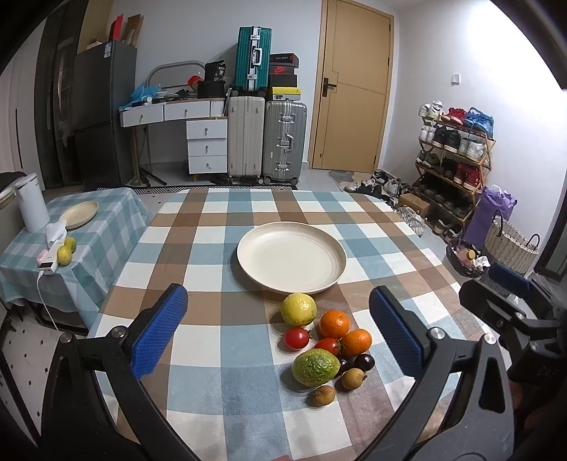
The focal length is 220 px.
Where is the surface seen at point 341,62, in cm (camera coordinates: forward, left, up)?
(183.8, -69.4, 174.2)

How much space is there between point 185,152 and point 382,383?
240.9cm

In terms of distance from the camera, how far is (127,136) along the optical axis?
161.2 cm

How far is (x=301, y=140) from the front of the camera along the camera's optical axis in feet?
5.88

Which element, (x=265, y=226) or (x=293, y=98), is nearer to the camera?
(x=265, y=226)

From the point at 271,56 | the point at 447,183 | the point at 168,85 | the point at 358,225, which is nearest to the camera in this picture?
the point at 358,225

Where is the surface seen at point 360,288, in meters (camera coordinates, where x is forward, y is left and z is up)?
(0.349, -0.144, -0.117)

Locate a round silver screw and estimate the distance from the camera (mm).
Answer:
(119, 332), 60 mm

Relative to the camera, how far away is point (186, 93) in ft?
5.27

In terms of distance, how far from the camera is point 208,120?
5.178ft

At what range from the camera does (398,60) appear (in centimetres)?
180.8

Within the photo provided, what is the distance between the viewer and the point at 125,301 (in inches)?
10.66

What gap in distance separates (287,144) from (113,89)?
5.499 ft

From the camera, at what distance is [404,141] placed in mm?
2071

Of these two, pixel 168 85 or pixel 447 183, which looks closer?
pixel 447 183

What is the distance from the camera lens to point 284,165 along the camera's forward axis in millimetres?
1860

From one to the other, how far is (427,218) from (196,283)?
186.2cm

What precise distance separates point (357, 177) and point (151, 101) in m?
2.31
